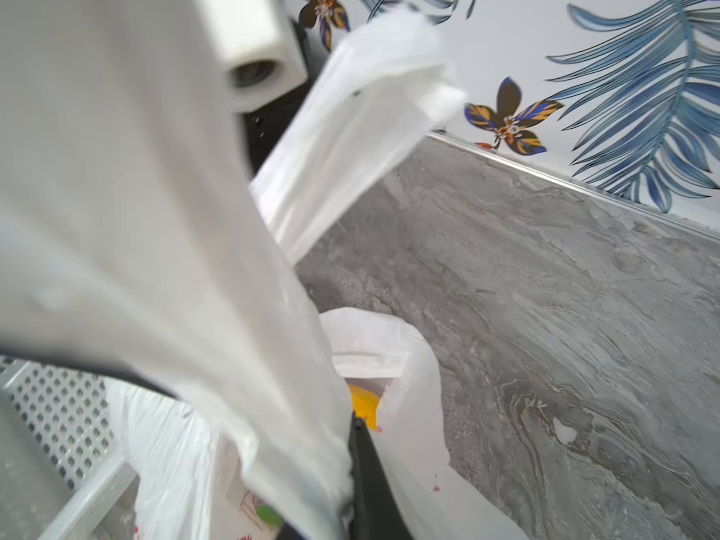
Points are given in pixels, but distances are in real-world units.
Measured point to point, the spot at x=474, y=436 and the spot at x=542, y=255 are 23.1 cm apart.
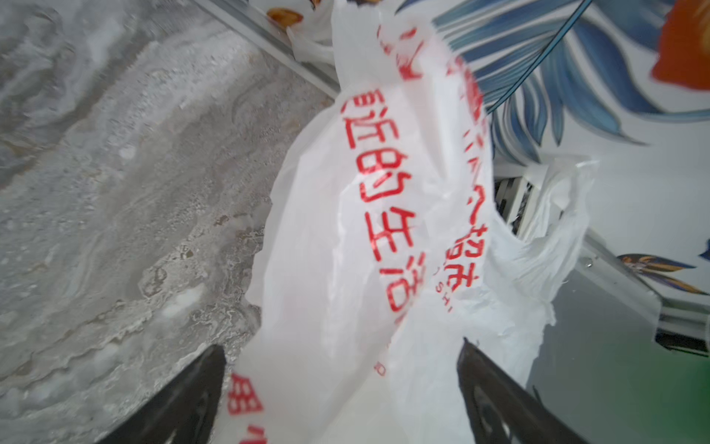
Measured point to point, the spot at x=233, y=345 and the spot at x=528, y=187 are 33.9 cm apart.
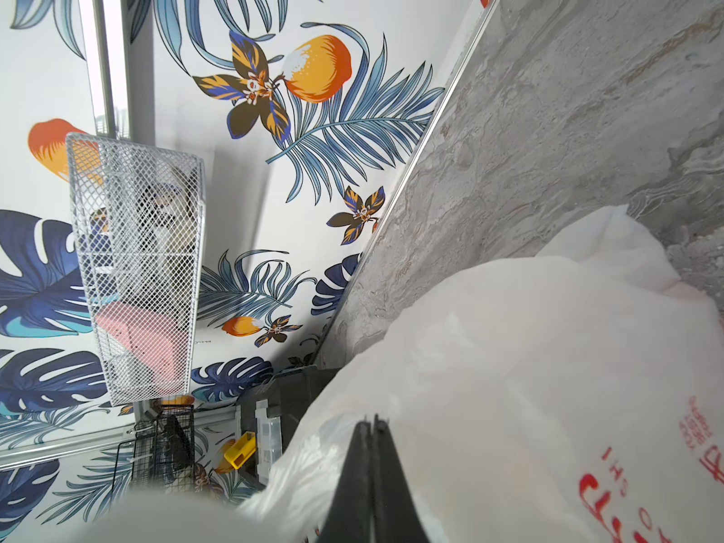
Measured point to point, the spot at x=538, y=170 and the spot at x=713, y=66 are 13.2 cm apart.
